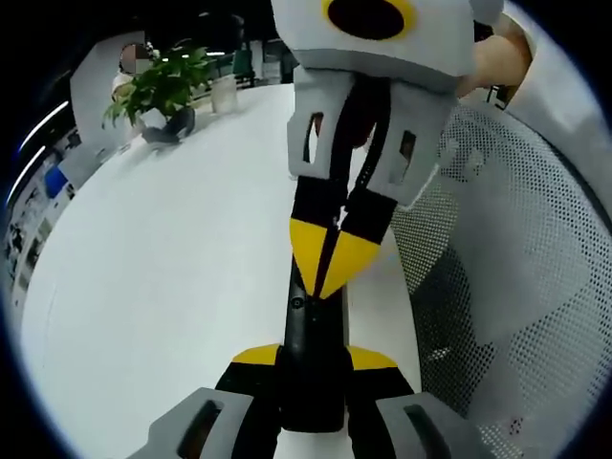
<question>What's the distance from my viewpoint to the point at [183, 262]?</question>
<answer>Around 6.8in.</answer>
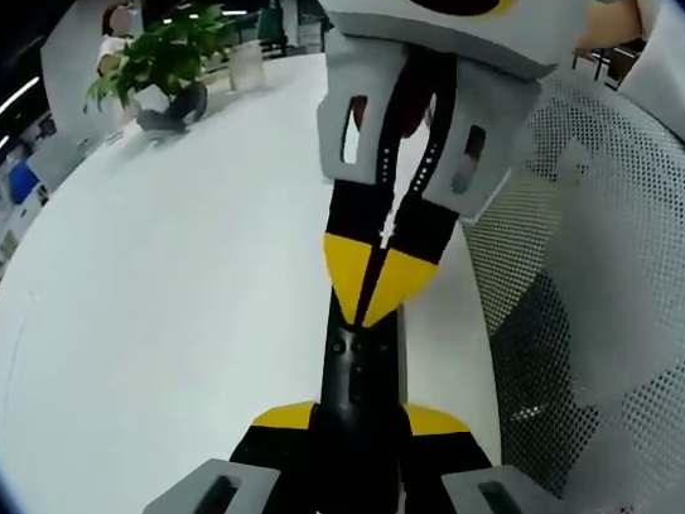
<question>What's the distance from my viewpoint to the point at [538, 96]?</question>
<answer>Around 2.6in.</answer>
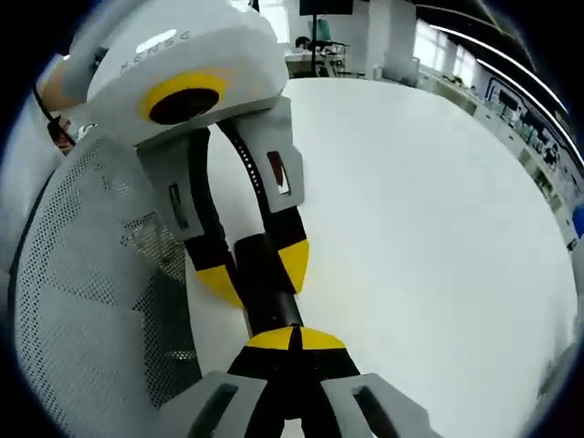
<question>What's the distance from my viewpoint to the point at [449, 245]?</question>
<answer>Around 6.6in.</answer>
